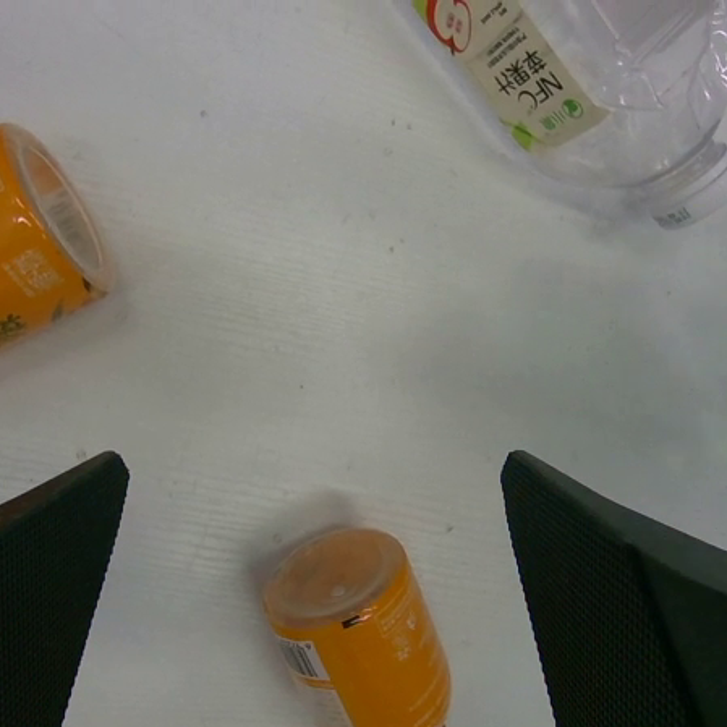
To get the white bottle cap near column 706, row 187 over to the small orange bottle near column 347, row 611, would it have to go right or left in the image?
(A) right (B) left

B

I need the fruit label near column 536, row 97 at the small orange bottle near column 347, row 611. Do I move it left or right in the picture?
(A) right (B) left

B

To reach the white bottle cap near column 706, row 187 in this image, which way should the small orange bottle near column 347, row 611 go vertically?
(A) down (B) up

B

